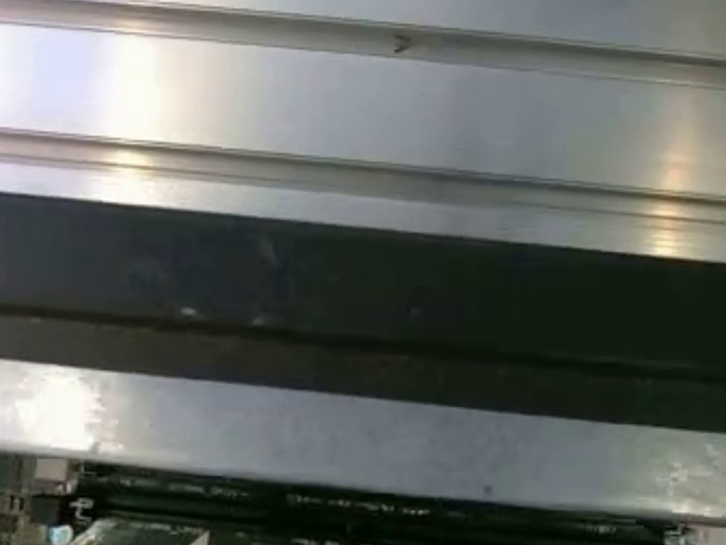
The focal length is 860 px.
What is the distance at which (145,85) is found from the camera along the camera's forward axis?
23.8cm

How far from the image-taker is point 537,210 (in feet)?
0.799

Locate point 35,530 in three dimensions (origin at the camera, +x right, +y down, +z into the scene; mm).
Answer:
(-79, 62, 203)

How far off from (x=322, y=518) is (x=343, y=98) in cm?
11.4

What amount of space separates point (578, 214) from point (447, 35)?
63mm

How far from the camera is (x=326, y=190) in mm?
242

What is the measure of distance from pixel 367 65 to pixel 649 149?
0.273 feet

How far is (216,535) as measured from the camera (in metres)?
0.205

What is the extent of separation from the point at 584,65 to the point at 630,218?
45mm

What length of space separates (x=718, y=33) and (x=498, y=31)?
62 millimetres

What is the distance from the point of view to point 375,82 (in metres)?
0.242

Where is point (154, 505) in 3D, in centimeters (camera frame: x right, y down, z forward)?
(-5.0, 5.6, 20.4)

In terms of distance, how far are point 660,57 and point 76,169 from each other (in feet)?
0.551

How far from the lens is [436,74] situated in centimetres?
24.3

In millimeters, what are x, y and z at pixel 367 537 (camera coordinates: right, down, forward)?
(1, 64, 206)

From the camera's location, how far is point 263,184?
0.240 metres

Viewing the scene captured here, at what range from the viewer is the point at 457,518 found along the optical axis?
0.679 ft

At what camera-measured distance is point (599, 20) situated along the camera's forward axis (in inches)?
9.60
